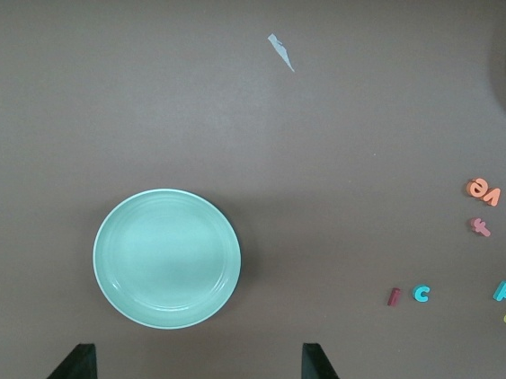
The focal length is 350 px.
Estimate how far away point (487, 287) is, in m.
0.520
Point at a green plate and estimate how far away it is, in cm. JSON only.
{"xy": [168, 255], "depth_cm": 48.9}
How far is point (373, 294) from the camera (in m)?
0.515
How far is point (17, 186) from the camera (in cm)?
46.7
